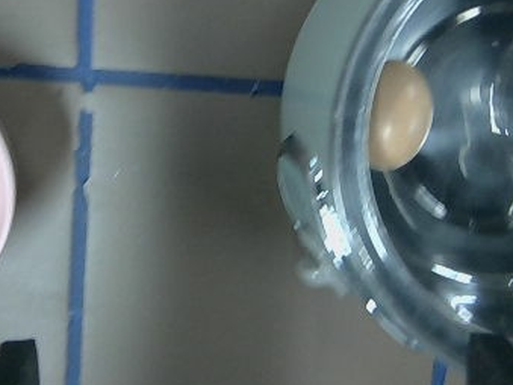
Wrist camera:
Operator: Gripper vs the egg at column 403, row 108 in the camera picture: move up or move down to point straight at it?
Options: down | up
Robot: up
Operator: The egg at column 403, row 108 on the left side of the tool?
Options: Yes | No
Robot: No
Operator: How far ahead, along the approach direction, is the egg at column 403, row 108 from the gripper fingers?
Options: 10.5 centimetres | 5.2 centimetres | 42.6 centimetres | 21.2 centimetres
Robot: 21.2 centimetres
